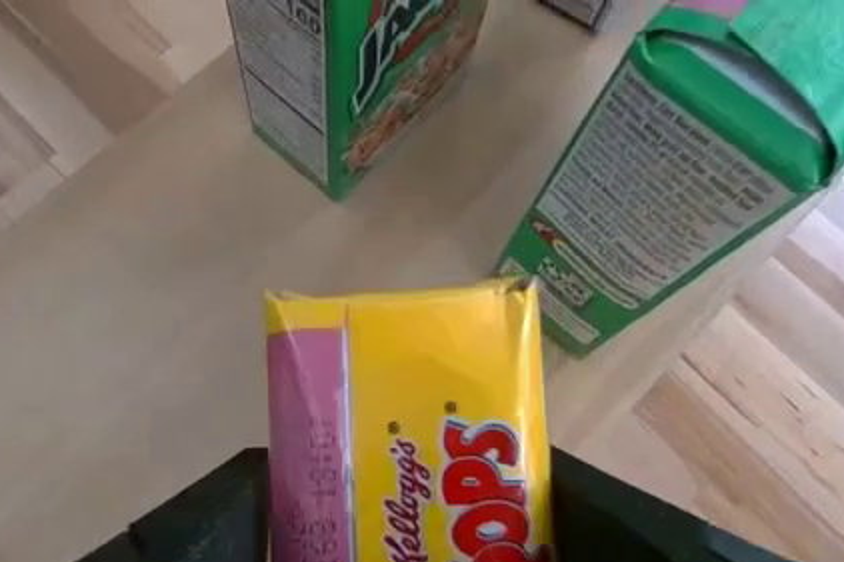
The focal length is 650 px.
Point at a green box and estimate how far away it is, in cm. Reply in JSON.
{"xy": [757, 83], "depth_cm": 10.5}
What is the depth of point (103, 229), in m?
0.237
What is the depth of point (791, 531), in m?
0.353
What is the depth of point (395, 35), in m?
0.168
